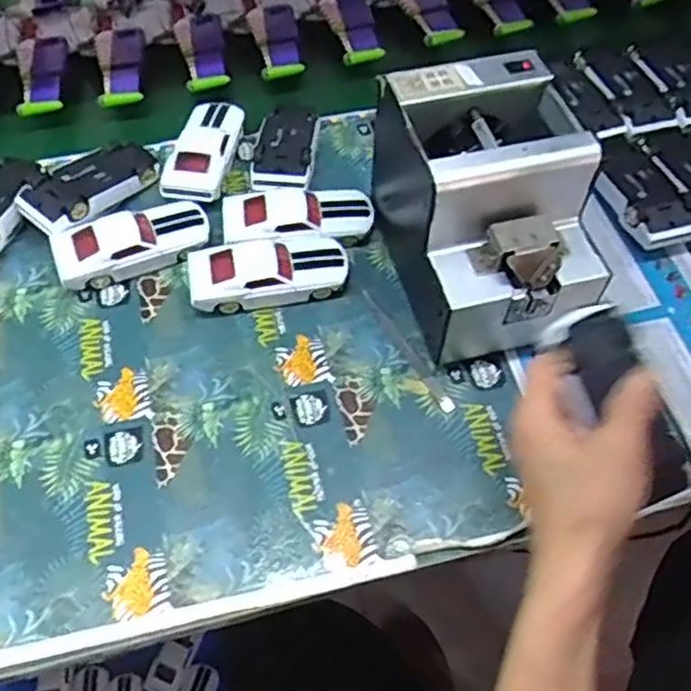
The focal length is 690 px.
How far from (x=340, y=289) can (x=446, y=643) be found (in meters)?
0.75

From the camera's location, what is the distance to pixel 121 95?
2.239 ft

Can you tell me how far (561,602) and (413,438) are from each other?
170 millimetres

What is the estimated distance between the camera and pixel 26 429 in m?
0.51

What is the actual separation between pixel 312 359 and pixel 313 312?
0.04 m

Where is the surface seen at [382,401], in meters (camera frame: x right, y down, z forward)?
(0.029, 0.043, 0.530)

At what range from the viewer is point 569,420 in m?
0.41

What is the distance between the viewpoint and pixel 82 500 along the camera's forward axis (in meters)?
0.48

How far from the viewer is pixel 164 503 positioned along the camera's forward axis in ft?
1.59

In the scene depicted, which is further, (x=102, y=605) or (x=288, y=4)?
(x=288, y=4)

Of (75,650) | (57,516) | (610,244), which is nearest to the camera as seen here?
(75,650)

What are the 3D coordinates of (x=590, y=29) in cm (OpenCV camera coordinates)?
(28.4, -36.6, 80.3)

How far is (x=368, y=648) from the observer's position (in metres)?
0.63

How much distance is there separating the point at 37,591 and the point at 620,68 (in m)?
0.68

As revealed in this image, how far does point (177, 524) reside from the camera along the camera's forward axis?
47.6 cm

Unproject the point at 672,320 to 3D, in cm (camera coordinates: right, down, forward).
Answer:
(26.7, -2.0, 56.8)

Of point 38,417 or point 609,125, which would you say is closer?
point 38,417

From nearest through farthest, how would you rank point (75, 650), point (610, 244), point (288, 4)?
point (75, 650) < point (610, 244) < point (288, 4)

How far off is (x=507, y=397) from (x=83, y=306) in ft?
1.16

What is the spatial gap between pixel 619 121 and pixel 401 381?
33.2cm

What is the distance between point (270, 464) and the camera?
50.2 centimetres

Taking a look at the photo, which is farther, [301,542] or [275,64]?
[275,64]

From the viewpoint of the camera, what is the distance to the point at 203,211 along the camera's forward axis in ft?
1.98
